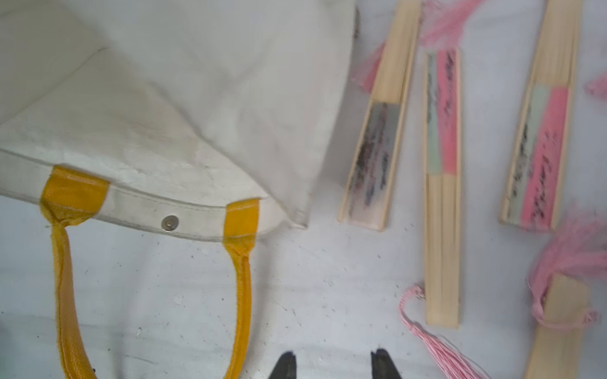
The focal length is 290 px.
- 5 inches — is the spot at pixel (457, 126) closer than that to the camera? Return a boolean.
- False
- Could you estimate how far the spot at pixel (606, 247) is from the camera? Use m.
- 0.168 meters
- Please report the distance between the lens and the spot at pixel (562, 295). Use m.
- 0.166 meters
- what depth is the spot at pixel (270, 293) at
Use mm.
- 248 millimeters
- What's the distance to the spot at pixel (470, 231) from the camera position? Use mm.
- 202 millimeters
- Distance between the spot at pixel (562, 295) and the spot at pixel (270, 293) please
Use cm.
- 21.2 centimeters
